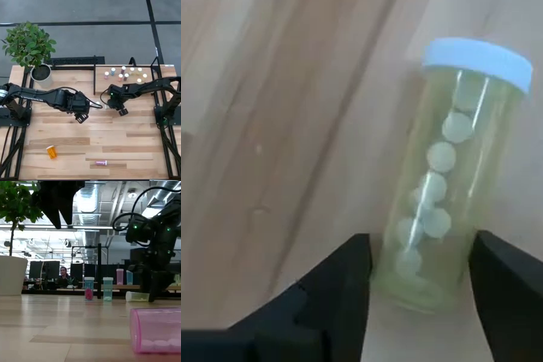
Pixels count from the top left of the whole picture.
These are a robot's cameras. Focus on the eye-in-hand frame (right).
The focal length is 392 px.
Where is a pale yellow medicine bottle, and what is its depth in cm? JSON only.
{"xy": [455, 168], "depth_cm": 9.7}
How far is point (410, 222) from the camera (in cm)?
9.8
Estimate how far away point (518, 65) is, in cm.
9.7
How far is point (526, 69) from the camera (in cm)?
9.9
